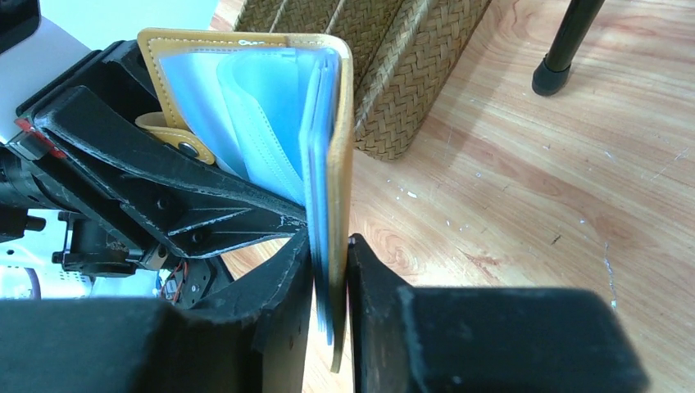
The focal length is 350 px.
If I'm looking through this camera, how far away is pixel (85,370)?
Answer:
3.0 cm
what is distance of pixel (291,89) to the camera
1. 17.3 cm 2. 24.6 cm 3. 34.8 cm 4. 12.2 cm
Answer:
4
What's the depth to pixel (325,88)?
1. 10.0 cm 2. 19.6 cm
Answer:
1
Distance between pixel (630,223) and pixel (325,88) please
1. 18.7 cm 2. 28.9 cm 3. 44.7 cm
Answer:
1
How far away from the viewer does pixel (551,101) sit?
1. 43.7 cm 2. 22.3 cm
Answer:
2
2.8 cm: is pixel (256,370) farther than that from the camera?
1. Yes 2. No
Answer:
1
